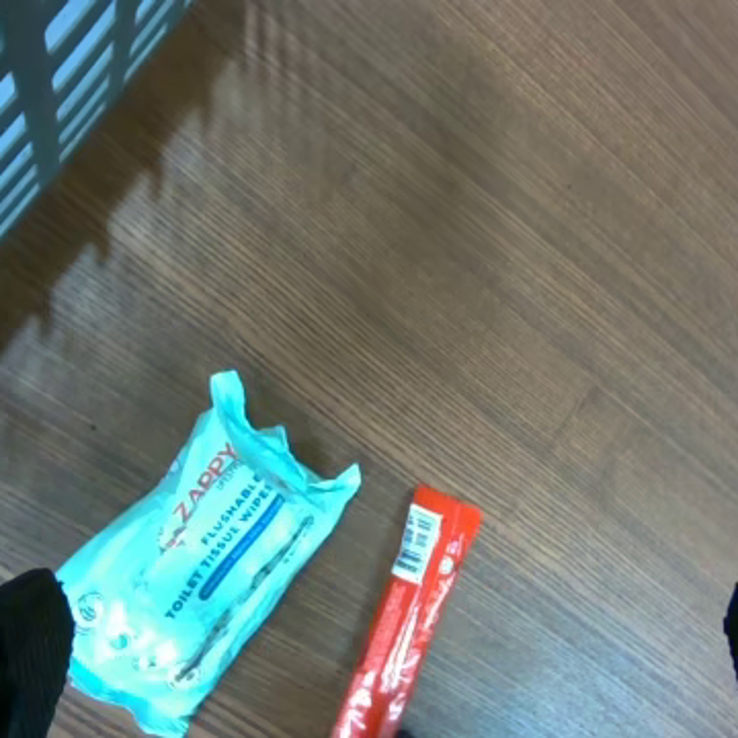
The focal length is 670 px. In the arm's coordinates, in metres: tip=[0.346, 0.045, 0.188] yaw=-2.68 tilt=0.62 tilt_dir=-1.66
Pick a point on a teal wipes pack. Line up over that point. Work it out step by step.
Teal wipes pack: at (181, 575)
Spot straight below the gripper: (246, 483)
Offset right in the picture ~ -0.023 m
Offset up in the picture ~ -0.033 m
Picture right, in the arm's axes = (cos(yaw), sin(yaw)) = (cos(-2.68), sin(-2.68)) = (-0.895, -0.445)
Picture up, in the arm's axes = (-sin(yaw), cos(yaw)) = (0.445, -0.895)
Move = offset right * picture right + offset up * picture up = -0.023 * (-0.895, -0.445) + (-0.033) * (0.445, -0.895) = (0.006, 0.040) m
New position = tip + move = (0.346, 0.045) + (0.006, 0.040) = (0.352, 0.085) m
Distance to move = sqrt(0.006**2 + 0.040**2) = 0.040 m
Already lined up (within 0.02 m)? 0.040 >= 0.02, so no
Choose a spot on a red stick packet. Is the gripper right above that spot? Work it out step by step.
Red stick packet: at (445, 519)
Spot straight below the gripper: (246, 483)
Offset right in the picture ~ 0.094 m
Offset up in the picture ~ -0.021 m
Picture right, in the arm's axes = (cos(yaw), sin(yaw)) = (cos(-2.68), sin(-2.68)) = (-0.895, -0.445)
Picture up, in the arm's axes = (-sin(yaw), cos(yaw)) = (0.445, -0.895)
Move = offset right * picture right + offset up * picture up = 0.094 * (-0.895, -0.445) + (-0.021) * (0.445, -0.895) = (-0.093, -0.023) m
New position = tip + move = (0.346, 0.045) + (-0.093, -0.023) = (0.253, 0.022) m
Distance to move = sqrt((-0.093)**2 + (-0.023)**2) = 0.096 m
Lined up (within 0.02 m)? 0.096 >= 0.02, so no
